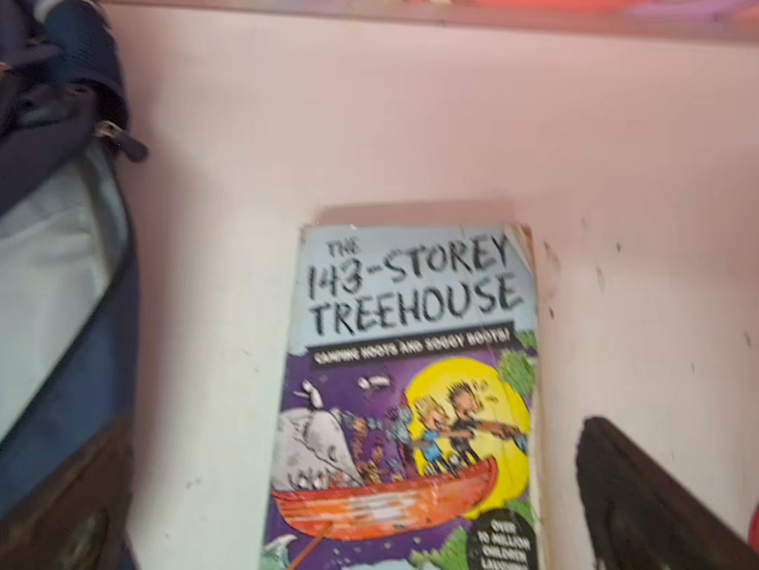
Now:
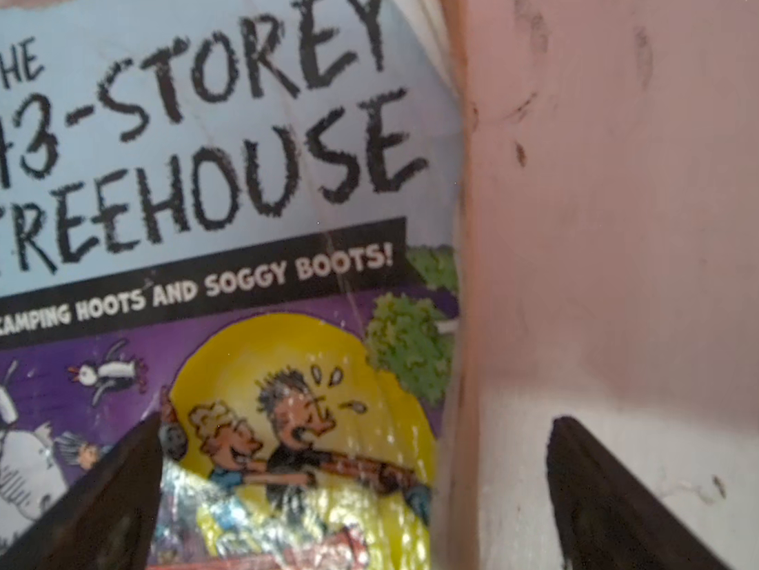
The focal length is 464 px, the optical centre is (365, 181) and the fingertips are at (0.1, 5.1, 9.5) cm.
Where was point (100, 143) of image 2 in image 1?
[382, 281]
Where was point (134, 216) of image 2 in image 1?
[394, 312]
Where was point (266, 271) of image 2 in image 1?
[454, 339]
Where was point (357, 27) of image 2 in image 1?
[496, 250]
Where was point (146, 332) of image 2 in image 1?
[395, 364]
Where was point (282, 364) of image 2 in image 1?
[459, 380]
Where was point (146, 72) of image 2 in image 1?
[407, 256]
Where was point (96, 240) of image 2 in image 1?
[375, 321]
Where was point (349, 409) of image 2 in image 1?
[489, 400]
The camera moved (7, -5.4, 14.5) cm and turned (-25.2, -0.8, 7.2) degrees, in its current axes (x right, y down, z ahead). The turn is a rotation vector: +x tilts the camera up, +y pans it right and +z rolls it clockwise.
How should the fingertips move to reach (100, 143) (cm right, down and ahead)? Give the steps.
Match in image 1: (382, 281)
Lens distortion: small
Without the rotation = (382, 281) rotated by (25.2, 0.8, -7.2) degrees = (388, 71)
Disparity in x = 388 - 100 = 288 px
Pixels from centre = 388 - 365 = 23 px
Depth = (focal length * move right - pixels from centre * move ahead) / disparity = (464 * 7 - 23 * 14.5) / 288 = (3248 - 333.5) / 288 = 2914.5 / 288 = 10.1 cm
Right of the camera = (x - centre x) * depth / focal length = (100 - 365) * 10.1 / 464 = -5.8 cm
Down from the camera = (y - centre y) * depth / focal length = (143 - 181) * 10.1 / 464 = -0.8 cm
Offset = (right, down, depth) - fingertips = (-5.8, -0.8, 10.1) - (0.1, 5.1, 9.5) = (-5.9, -5.9, 0.6) cm
Would closing now pinch that exact spot? no
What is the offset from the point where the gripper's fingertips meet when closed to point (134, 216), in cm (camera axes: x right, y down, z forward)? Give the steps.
Match in image 1: (394, 312)
Lens distortion: small
Without the rotation = (394, 312) rotated by (25.2, 0.8, -7.2) degrees = (403, 99)
Disparity in x = 403 - 134 = 269 px
Pixels from centre = 403 - 365 = 38 px
Depth = (focal length * move right - pixels from centre * move ahead) / disparity = (464 * 7 - 38 * 14.5) / 269 = (3248 - 551) / 269 = 2697 / 269 = 10.0 cm
Right of the camera = (x - centre x) * depth / focal length = (134 - 365) * 10.0 / 464 = -5.0 cm
Down from the camera = (y - centre y) * depth / focal length = (216 - 181) * 10.0 / 464 = 0.8 cm
Offset = (right, down, depth) - fingertips = (-5.0, 0.8, 10.0) - (0.1, 5.1, 9.5) = (-5.1, -4.3, 0.5) cm
Would closing now pinch that exact spot? no
